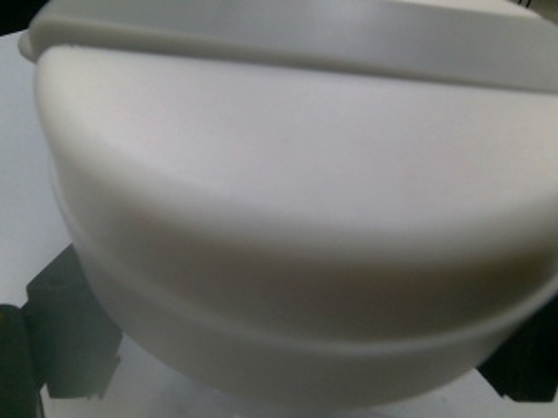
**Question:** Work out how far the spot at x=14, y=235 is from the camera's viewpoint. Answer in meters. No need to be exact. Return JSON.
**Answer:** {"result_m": 0.17}

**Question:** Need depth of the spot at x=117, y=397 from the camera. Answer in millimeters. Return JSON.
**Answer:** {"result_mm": 126}

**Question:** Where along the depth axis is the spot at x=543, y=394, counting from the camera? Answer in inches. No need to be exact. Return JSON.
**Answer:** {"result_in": 3}

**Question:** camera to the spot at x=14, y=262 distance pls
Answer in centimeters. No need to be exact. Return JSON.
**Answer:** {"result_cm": 16}

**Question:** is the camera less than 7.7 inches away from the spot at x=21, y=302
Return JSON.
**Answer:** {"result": true}

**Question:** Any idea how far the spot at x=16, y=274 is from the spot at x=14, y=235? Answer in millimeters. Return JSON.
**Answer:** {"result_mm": 25}

